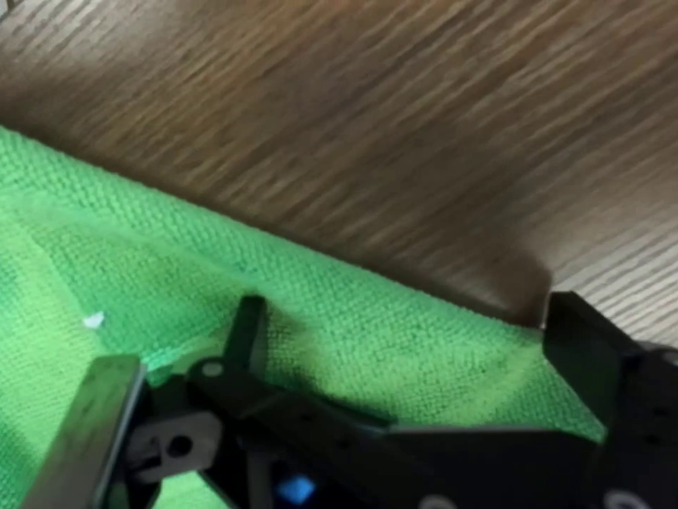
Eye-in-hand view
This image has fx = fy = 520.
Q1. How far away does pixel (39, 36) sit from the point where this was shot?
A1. The camera is 4.9 in from pixel (39, 36).

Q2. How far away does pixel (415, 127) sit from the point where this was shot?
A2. The camera is 5.5 in from pixel (415, 127).

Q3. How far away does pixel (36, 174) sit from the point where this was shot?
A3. The camera is 5.1 in from pixel (36, 174).

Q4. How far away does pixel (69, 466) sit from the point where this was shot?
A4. The camera is 3.3 in from pixel (69, 466).

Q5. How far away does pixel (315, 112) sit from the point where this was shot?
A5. The camera is 5.4 in from pixel (315, 112).

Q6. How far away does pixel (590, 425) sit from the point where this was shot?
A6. The camera is 6.0 in from pixel (590, 425).

